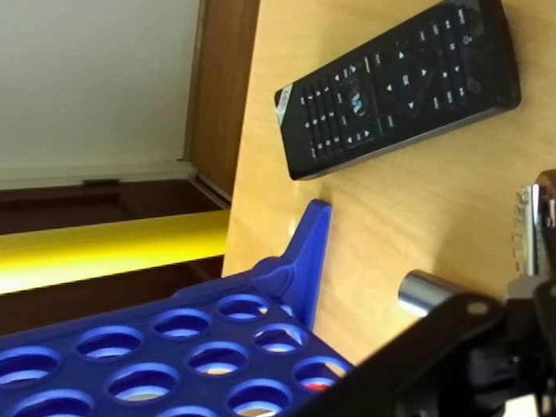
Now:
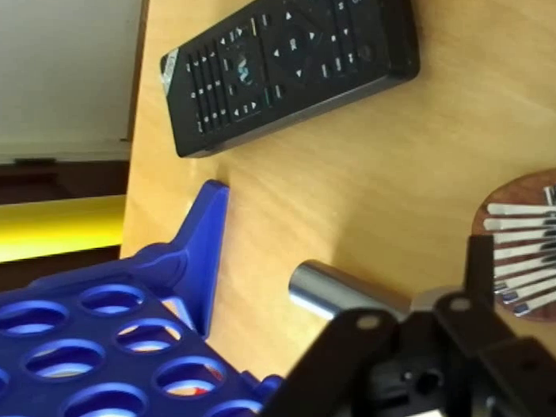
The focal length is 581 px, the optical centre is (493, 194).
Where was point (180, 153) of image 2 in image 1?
[292, 176]
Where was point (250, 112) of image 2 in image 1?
[363, 140]
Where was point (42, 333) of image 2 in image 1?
[192, 337]
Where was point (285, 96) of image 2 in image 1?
[397, 125]
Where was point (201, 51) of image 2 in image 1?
[315, 86]
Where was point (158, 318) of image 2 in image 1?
[283, 323]
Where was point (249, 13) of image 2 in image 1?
[362, 53]
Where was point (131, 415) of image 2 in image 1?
[277, 407]
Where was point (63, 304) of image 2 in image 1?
[205, 312]
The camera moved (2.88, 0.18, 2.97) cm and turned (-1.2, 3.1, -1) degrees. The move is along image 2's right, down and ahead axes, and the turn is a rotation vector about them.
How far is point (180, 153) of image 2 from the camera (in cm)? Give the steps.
In image 1: (292, 176)
Lens distortion: small
With the camera's turn undone = (292, 176) rotated by (1.2, -3.1, 1) degrees = (256, 159)
Shift in x = 256 - 180 = 76 px
Pixels from centre = 256 - 493 = -237 px
Depth = (focal length · move right - pixels from centre · move ahead) / shift = (581 · 2.88 - (-237) · 2.97) / 76 = (1673.28 - (-703.89)) / 76 = 2377.17 / 76 = 31.3 cm
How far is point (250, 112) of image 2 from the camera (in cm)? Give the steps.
In image 1: (363, 140)
Lens distortion: small
With the camera's turn undone = (363, 140) rotated by (1.2, -3.1, 1) degrees = (330, 124)
Shift in x = 330 - 250 = 80 px
Pixels from centre = 330 - 493 = -163 px
Depth = (focal length · move right - pixels from centre · move ahead) / shift = (581 · 2.88 - (-163) · 2.97) / 80 = (1673.28 - (-484.11)) / 80 = 2157.39 / 80 = 27.0 cm
